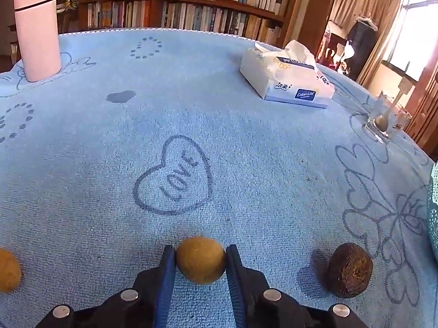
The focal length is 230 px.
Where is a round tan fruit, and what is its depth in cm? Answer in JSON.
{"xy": [201, 259], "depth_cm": 11.3}
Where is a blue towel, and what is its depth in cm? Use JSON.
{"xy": [128, 141], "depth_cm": 18.6}
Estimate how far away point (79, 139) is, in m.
0.177
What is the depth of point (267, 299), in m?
0.074
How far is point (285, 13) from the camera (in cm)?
82.2
